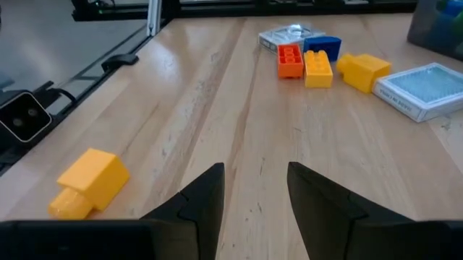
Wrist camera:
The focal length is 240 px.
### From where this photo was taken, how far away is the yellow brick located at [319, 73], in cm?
Roughly 29.5 cm.

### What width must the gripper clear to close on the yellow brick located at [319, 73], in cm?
It's about 3.2 cm across.

